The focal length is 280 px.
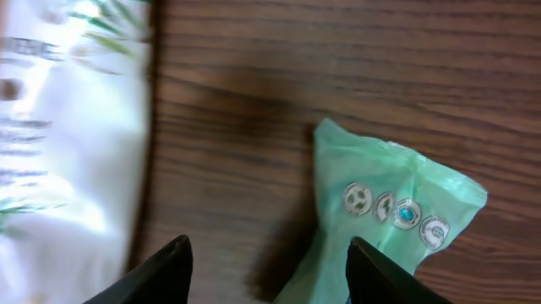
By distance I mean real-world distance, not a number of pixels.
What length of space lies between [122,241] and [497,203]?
0.197 m

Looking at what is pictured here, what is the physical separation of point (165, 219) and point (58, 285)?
0.053 meters

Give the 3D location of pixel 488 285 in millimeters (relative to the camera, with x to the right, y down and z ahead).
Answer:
(128, 78, 157)

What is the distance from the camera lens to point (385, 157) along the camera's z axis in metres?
0.135

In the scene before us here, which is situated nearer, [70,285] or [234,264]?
[70,285]

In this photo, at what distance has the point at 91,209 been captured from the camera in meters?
0.118

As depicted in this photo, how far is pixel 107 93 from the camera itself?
0.372ft

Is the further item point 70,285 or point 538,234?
point 538,234

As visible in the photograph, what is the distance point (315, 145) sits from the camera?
140 mm

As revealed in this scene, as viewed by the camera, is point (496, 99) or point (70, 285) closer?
point (70, 285)

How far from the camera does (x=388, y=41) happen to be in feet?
0.443

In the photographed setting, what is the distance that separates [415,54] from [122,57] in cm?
13.6

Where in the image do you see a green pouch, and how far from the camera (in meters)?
[385, 203], 0.132 meters

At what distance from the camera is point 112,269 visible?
0.418 ft

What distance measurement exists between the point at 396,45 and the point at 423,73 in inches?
0.78

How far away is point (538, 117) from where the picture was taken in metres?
0.140

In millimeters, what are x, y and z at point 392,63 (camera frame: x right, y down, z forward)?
(63, -44, 137)

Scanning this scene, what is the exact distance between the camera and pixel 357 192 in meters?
0.131
